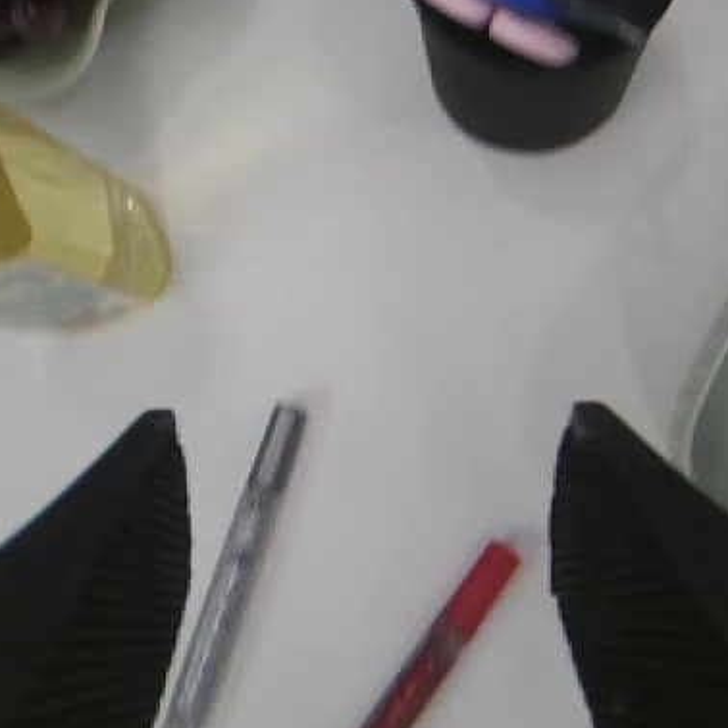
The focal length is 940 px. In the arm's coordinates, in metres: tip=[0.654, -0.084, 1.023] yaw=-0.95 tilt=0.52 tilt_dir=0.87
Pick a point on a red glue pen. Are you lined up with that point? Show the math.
Red glue pen: at (467, 609)
Going straight down, the gripper lands at: (443, 349)
Offset right in the picture: about 0.008 m
Offset up in the picture: about -0.089 m
Picture right, in the arm's axes = (cos(yaw), sin(yaw)) = (cos(-0.95), sin(-0.95)) = (0.582, -0.813)
Picture up, in the arm's axes = (-sin(yaw), cos(yaw)) = (0.813, 0.582)
Move = offset right * picture right + offset up * picture up = 0.008 * (0.582, -0.813) + (-0.089) * (0.813, 0.582) = (-0.068, -0.058) m
Goal = tip + move = (0.654, -0.084) + (-0.068, -0.058) = (0.586, -0.142) m
Length of the move = sqrt((-0.068)^2 + (-0.058)^2) = 0.089 m
Lined up (within 0.02 m)? 0.089 >= 0.02, so no
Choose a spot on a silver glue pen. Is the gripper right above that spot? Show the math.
Silver glue pen: at (201, 676)
Going straight down, the gripper lands at: (443, 349)
Offset right in the picture: about -0.087 m
Offset up in the picture: about -0.115 m
Picture right, in the arm's axes = (cos(yaw), sin(yaw)) = (cos(-0.95), sin(-0.95)) = (0.582, -0.813)
Picture up, in the arm's axes = (-sin(yaw), cos(yaw)) = (0.813, 0.582)
Move = offset right * picture right + offset up * picture up = -0.087 * (0.582, -0.813) + (-0.115) * (0.813, 0.582) = (-0.144, 0.004) m
Goal = tip + move = (0.654, -0.084) + (-0.144, 0.004) = (0.510, -0.080) m
Length of the move = sqrt((-0.144)^2 + 0.004^2) = 0.144 m
Lined up (within 0.02 m)? 0.144 >= 0.02, so no
